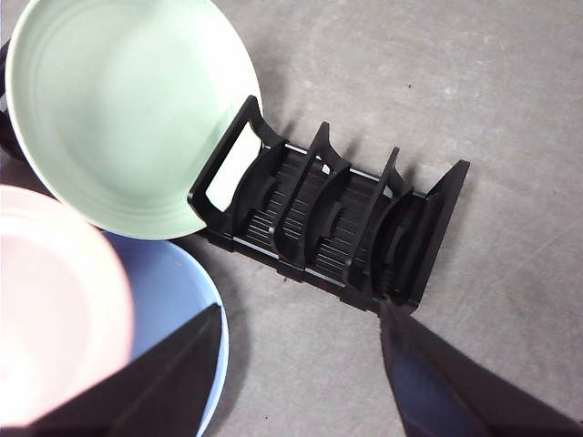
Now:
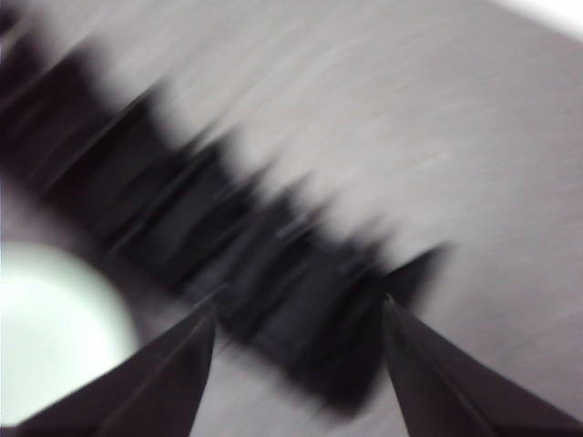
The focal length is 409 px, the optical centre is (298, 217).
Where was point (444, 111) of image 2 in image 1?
[446, 45]
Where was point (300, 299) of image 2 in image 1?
[338, 235]
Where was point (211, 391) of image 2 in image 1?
[275, 321]
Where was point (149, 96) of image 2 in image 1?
hidden
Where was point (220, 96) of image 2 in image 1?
hidden
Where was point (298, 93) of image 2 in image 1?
[306, 53]
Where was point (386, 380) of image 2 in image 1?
[425, 292]
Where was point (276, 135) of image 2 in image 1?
[292, 95]
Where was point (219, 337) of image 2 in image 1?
[273, 277]
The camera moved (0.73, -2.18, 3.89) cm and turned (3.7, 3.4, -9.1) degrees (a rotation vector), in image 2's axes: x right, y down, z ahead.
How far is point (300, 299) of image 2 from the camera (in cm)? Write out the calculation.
Same point in image 1: (338, 235)
Lens distortion: small
Corrected for the turn = (338, 235) rotated by (-3.7, -3.4, 9.1) degrees = (308, 266)
Parallax in y = 266 − 299 = -33 px
Pixels from centre = 266 − 217 = 49 px
Depth = (focal length × move down − pixels from centre × move ahead) / parallax = (409 × (-2.18) − 49 × 3.89) / (-33) = (-891.62 − 190.61) / (-33) = -1082.23 / (-33) = 32.8 cm
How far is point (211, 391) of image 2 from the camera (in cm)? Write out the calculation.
Same point in image 1: (275, 321)
Lens distortion: small
Corrected for the turn = (275, 321) rotated by (-3.7, -3.4, 9.1) degrees = (231, 343)
Parallax in y = 343 − 391 = -48 px
Pixels from centre = 343 − 217 = 126 px
Depth = (focal length × move down − pixels from centre × move ahead) / parallax = (409 × (-2.18) − 126 × 3.89) / (-48) = (-891.62 − 490.14) / (-48) = -1381.76 / (-48) = 28.8 cm
